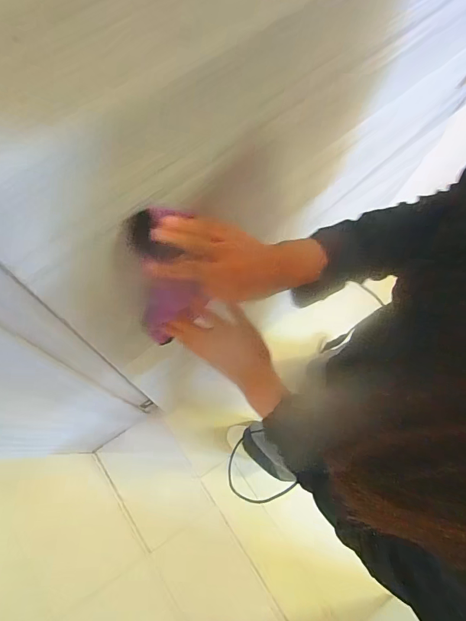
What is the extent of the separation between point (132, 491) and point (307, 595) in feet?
2.122

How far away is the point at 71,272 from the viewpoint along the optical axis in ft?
0.922

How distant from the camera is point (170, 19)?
18.9 cm

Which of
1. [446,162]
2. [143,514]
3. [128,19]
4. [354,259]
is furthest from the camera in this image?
[143,514]

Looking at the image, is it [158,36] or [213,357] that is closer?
[158,36]

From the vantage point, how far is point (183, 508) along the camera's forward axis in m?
1.188

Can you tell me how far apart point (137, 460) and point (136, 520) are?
0.617ft

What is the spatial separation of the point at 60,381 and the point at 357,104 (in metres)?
0.542

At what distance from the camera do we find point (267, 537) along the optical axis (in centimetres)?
118.0

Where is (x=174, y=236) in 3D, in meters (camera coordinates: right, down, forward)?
(-0.052, -0.063, 0.319)

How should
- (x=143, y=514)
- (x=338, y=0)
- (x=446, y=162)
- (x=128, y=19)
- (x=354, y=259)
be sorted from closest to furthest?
(x=128, y=19) → (x=338, y=0) → (x=354, y=259) → (x=446, y=162) → (x=143, y=514)

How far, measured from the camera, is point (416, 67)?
0.464 m

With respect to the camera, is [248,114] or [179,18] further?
[248,114]

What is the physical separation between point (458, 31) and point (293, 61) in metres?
0.334

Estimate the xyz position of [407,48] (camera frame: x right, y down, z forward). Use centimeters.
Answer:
(18.1, -27.4, 41.2)

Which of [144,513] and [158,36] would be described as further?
[144,513]

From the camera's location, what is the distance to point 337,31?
0.983 feet

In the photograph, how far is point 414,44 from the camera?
0.417 meters

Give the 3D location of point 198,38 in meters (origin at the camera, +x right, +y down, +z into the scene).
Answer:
(-0.020, -0.150, 0.212)

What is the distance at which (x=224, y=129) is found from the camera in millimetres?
292

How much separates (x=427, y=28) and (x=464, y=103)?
48.4cm

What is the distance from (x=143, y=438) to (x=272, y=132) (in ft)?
3.763

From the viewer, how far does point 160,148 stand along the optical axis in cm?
25.6
